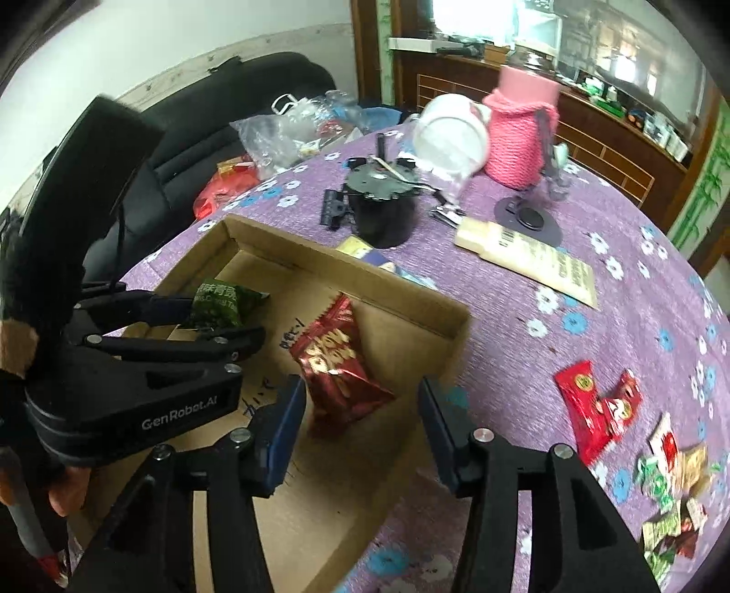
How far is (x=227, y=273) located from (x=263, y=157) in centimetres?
67.4

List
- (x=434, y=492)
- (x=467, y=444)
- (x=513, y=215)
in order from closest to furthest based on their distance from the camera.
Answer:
(x=467, y=444)
(x=434, y=492)
(x=513, y=215)

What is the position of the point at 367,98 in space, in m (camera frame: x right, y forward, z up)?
(0.028, 1.096, 1.022)

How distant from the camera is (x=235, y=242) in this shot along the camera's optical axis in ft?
0.709

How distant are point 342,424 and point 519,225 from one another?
0.236 meters

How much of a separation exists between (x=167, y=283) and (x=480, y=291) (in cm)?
23.2

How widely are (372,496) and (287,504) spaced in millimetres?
47

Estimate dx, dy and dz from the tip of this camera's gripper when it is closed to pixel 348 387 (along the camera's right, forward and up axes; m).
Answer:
(-0.008, 0.007, -0.004)

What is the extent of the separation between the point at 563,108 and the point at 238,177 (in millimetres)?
1029

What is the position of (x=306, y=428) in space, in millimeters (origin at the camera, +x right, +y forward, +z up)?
(-31, 147, -69)

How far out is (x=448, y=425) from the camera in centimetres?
8.2

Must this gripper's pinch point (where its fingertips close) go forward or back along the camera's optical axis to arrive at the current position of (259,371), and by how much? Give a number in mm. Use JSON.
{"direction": "forward", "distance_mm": 39}

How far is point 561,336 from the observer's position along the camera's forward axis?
17.0 centimetres

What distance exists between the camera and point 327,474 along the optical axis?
13.3cm

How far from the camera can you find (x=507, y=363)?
164 millimetres

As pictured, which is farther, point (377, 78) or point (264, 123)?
point (377, 78)

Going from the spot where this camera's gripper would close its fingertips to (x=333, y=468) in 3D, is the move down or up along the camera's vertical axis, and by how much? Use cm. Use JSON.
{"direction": "down", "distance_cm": 5.1}

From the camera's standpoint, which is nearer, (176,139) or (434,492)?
(434,492)

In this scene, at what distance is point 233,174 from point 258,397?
0.804m

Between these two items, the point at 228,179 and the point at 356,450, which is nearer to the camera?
the point at 356,450

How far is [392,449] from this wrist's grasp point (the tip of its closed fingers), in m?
0.045

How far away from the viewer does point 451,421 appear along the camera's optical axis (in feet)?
0.275

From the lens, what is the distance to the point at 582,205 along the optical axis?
9.72 inches

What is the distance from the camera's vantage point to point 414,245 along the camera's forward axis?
223 mm

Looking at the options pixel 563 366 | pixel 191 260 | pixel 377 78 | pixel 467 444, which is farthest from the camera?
pixel 377 78

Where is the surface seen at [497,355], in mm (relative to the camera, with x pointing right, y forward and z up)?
(89, 168, -31)

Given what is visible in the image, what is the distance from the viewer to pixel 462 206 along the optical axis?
0.250m
